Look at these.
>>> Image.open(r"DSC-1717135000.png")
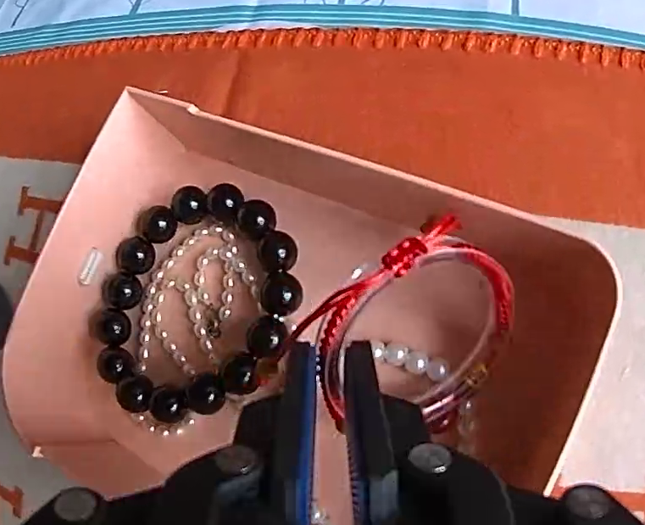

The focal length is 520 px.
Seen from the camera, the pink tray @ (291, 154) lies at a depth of 6.3 in.
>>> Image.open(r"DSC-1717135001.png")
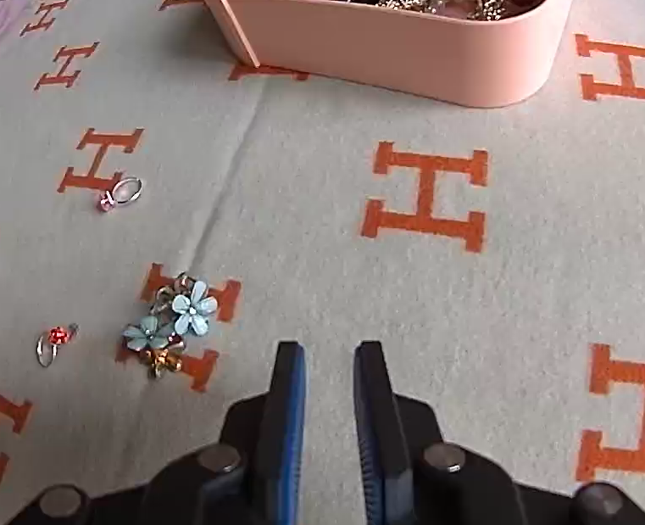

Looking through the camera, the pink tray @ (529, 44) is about 6.7 in away.
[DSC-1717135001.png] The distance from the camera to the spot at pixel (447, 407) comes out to 6.1 in.
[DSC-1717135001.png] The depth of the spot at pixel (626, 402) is 5.4 in.
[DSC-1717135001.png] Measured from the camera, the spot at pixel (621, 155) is 6.8 in away.
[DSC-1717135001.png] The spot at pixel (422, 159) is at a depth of 7.8 in.
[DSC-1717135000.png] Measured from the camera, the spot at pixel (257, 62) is 8.6 in away.
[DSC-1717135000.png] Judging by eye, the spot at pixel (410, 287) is 6.7 in from the camera.
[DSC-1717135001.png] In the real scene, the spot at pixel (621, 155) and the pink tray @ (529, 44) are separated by 2.2 in, point to point.
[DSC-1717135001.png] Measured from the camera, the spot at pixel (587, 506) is 2.6 in away.
